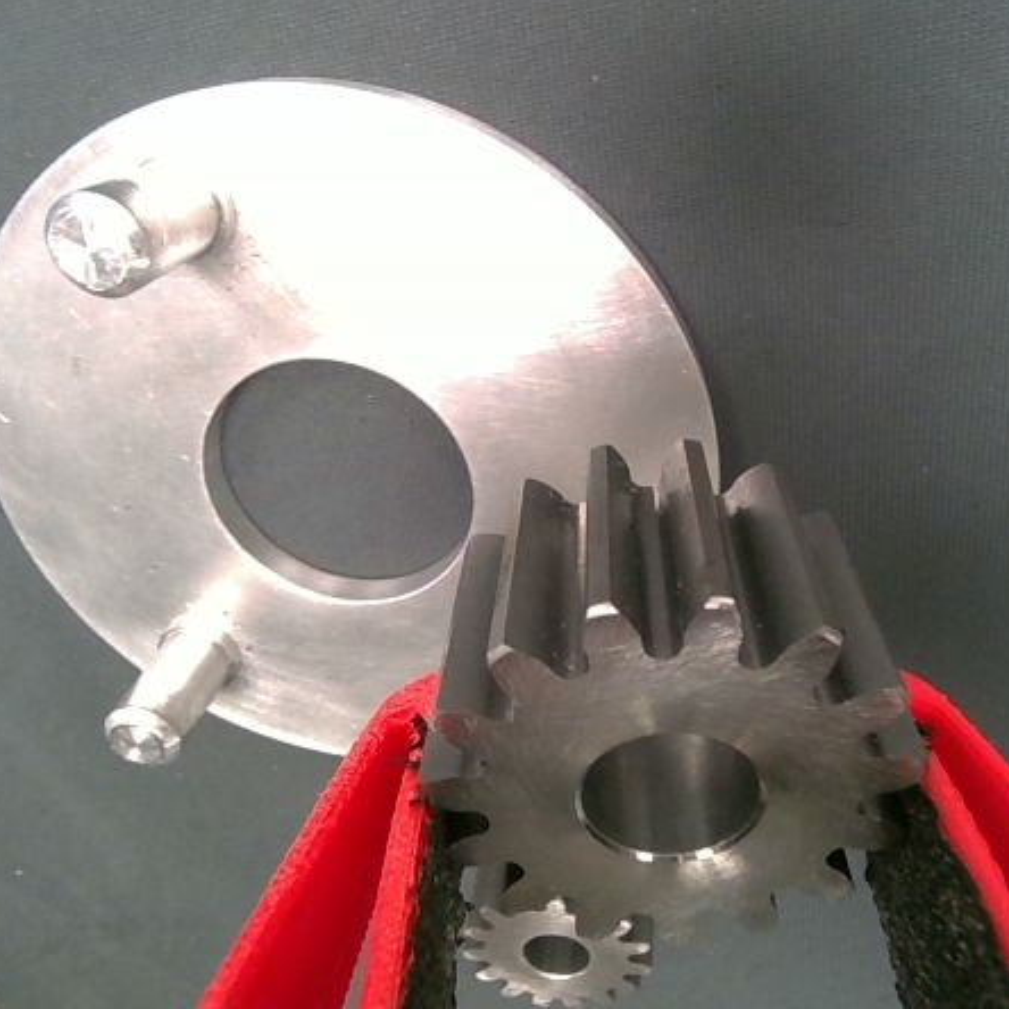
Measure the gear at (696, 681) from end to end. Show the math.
Physical size: about 4.0 cm
Edge pixels: (430, 794), (868, 609)
Size in the image = sqrt((868 - 430)^2 + (794 - 609)^2) = 475 px
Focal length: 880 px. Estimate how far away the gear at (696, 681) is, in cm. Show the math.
Depth = focal length * physical size / size in the image = 880 * 4.0 / 475 = 7.4 cm
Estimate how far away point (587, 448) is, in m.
0.148
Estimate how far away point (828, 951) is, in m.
0.223
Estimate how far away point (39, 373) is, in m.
0.147
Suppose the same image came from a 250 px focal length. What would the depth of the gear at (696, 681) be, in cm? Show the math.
Depth = focal length * physical size / size in the image = 250 * 4.0 / 475 = 2.1 cm
